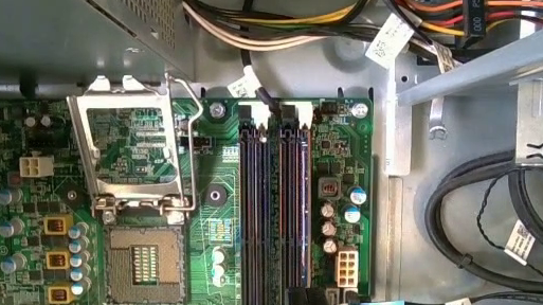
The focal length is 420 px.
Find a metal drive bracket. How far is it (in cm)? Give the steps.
Location: (162, 197)
Edge pixels: (130, 77), (150, 209)
Apparent size = sqrt((150 - 130)^2 + (209 - 77)^2) = 134 px
Real size ≈ 6.6 cm
Depth = focal length * real size / apparent size = 420 * 6.6 / 134 = 20.7 cm
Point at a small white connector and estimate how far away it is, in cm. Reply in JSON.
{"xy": [35, 165], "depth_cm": 20.5}
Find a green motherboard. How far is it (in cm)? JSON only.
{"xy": [56, 298], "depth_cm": 21.8}
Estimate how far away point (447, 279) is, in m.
0.236
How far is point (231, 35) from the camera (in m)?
0.202
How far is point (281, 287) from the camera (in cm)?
21.6
